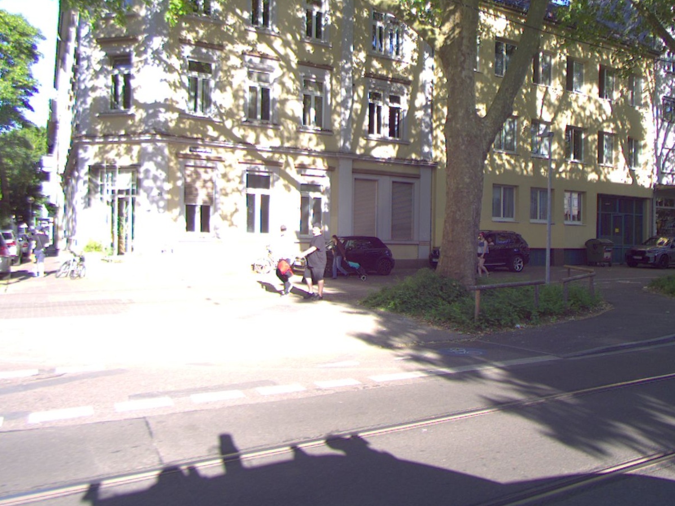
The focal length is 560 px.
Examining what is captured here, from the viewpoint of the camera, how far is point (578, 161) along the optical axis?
98.3 ft

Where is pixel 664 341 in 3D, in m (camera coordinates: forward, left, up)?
(8.34, -5.05, -1.31)

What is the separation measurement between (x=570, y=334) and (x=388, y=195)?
16.2m

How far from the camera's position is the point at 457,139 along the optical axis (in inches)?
500

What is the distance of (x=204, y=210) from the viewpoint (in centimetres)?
2250

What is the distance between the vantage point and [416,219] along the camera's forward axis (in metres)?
25.1

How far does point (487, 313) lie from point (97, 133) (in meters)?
16.1

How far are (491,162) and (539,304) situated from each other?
16890 mm

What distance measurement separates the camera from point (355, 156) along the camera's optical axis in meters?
23.6

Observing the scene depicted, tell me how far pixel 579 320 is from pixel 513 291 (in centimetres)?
294

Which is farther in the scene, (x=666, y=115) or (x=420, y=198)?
(x=666, y=115)

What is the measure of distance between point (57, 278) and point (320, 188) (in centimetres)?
1034

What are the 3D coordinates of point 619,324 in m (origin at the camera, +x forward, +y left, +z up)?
(9.59, -5.00, -1.22)

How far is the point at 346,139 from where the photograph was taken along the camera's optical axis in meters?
23.2

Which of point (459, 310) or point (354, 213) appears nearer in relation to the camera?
point (459, 310)

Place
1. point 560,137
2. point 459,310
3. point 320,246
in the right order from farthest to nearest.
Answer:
point 560,137 > point 320,246 > point 459,310

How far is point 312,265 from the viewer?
531 inches

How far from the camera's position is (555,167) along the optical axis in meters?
29.2

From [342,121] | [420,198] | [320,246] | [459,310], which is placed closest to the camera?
[459,310]

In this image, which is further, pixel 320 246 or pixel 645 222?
pixel 645 222

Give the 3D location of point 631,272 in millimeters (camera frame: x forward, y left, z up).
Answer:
(22181, -12095, -789)

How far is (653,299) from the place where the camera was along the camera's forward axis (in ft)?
42.7

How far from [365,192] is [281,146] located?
14.1 feet
